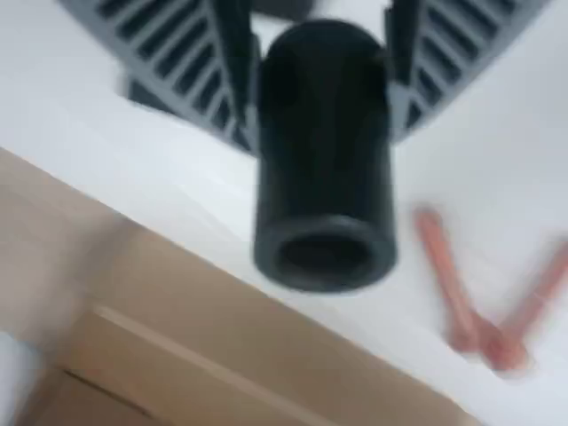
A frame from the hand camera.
Q1. Estimate depth: point (315, 87).
A1. 0.111 meters

Q2. How far does the camera sit from point (319, 144)?
A2. 0.104 meters

Q3. distance camera point (332, 90)
A3. 0.111 meters

Q4. Depth reading at point (285, 275)?
A4. 0.114 meters

Q5. Need depth of point (319, 270) from the camera.
A5. 0.117 meters

